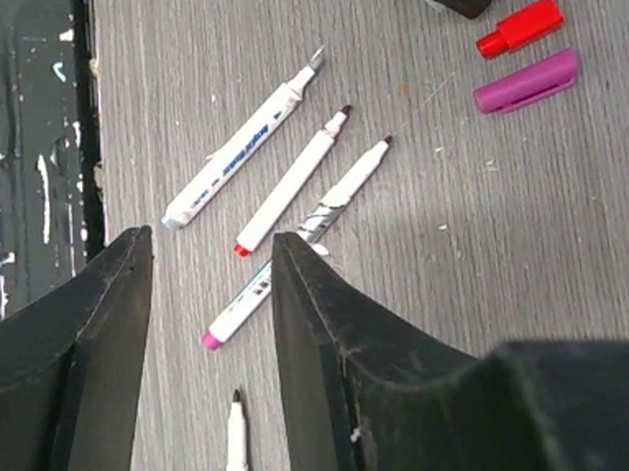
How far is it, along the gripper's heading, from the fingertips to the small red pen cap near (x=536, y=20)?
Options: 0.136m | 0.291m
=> 0.136m
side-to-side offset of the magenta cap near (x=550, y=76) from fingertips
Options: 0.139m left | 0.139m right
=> 0.139m right
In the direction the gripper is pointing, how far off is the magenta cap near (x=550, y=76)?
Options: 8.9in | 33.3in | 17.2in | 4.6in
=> 4.6in
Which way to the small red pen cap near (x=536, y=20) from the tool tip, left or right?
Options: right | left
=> right
